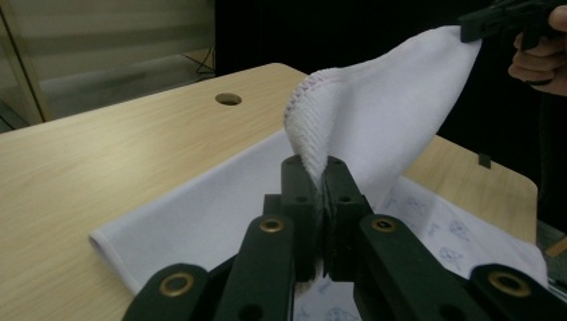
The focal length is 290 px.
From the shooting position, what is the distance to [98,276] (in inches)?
10.09

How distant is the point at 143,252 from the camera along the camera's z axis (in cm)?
28.1

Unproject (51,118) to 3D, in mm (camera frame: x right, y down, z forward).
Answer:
(-1075, -196, 1331)

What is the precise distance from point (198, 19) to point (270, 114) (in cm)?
149.7

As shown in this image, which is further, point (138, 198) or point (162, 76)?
point (162, 76)

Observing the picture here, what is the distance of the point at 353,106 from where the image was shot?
0.557 ft

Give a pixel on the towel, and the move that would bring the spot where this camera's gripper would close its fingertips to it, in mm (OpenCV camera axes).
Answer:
(388, 106), offset (57, -42, 71)

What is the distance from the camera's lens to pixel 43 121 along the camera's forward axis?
1.304 m

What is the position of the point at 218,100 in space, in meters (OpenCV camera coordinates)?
(-0.120, -0.110, 0.535)

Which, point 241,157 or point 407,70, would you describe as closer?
point 407,70

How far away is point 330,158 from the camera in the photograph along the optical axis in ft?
0.374

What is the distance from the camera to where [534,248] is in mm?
376

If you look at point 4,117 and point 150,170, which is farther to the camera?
point 4,117

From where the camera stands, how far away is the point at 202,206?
1.103 feet

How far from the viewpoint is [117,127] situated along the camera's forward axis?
421mm

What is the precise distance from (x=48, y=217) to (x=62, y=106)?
60.47 inches

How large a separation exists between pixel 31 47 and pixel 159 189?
4.139 feet

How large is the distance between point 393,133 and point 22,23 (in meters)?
1.476
